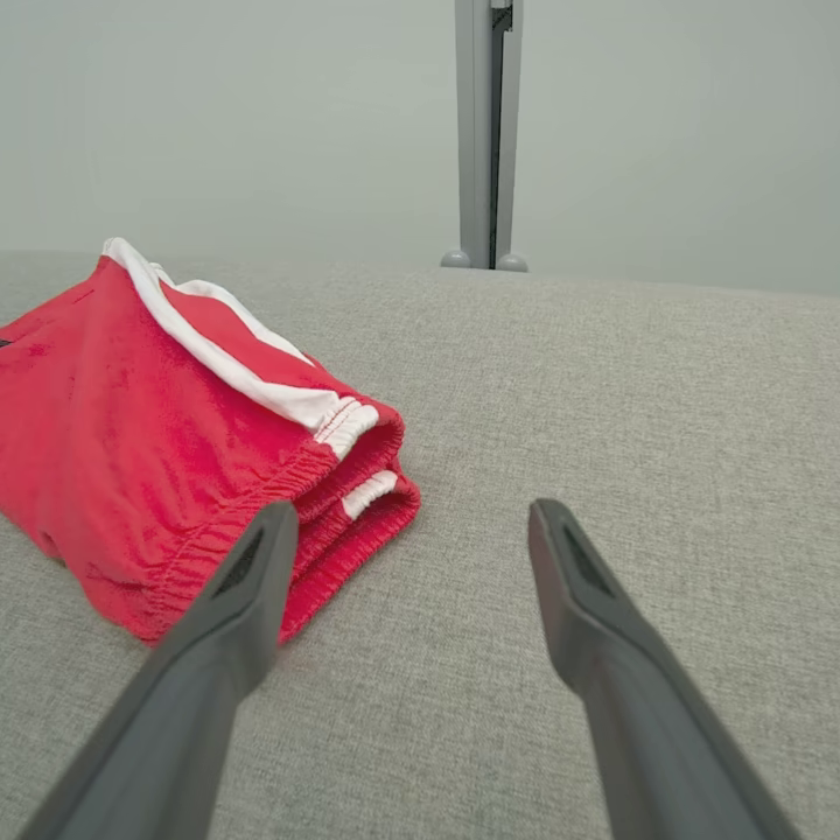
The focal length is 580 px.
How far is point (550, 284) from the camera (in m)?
0.385
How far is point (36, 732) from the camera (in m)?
0.165
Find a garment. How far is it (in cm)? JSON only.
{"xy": [149, 418], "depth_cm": 22.1}
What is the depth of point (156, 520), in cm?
18.5
